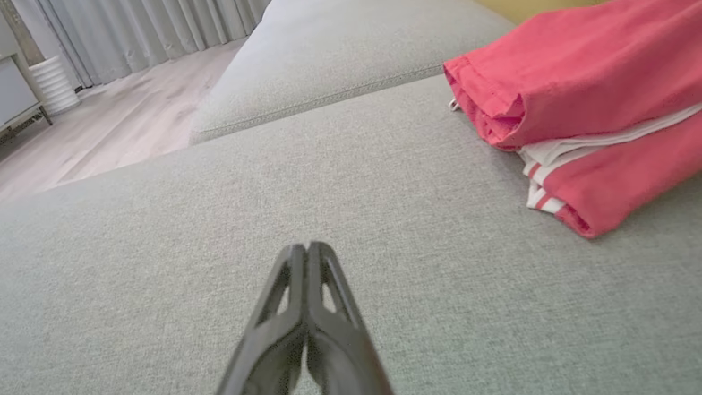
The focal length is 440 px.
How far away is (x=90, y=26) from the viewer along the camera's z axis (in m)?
3.422

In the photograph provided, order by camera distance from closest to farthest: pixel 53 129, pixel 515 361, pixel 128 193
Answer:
pixel 515 361 → pixel 128 193 → pixel 53 129

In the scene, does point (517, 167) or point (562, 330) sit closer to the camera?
point (562, 330)

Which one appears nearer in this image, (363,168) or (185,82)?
(363,168)

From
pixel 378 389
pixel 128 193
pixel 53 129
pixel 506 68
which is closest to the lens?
pixel 378 389

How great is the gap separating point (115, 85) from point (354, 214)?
3662mm

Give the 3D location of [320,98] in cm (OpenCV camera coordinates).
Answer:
(-4.5, -14.1, 63.9)

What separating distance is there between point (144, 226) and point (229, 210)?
0.071 meters

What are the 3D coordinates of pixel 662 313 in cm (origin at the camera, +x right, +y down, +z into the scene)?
(12.0, 4.5, 18.0)

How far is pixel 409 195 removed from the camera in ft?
0.889

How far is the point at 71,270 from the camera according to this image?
0.957 ft

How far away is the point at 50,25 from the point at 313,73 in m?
3.803

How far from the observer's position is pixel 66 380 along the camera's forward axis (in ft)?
0.690

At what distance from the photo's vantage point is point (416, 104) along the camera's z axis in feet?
1.296

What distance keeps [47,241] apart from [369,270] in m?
0.286

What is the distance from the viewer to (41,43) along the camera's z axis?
3188 millimetres

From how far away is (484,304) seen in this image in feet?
0.650

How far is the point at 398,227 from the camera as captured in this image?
0.250 m

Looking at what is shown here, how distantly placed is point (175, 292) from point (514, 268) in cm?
18.2

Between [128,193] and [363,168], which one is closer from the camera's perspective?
[363,168]

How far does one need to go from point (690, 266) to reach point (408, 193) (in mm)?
137

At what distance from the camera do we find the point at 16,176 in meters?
1.953

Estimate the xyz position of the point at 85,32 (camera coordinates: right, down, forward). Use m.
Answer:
(-2.170, -1.359, 3.443)
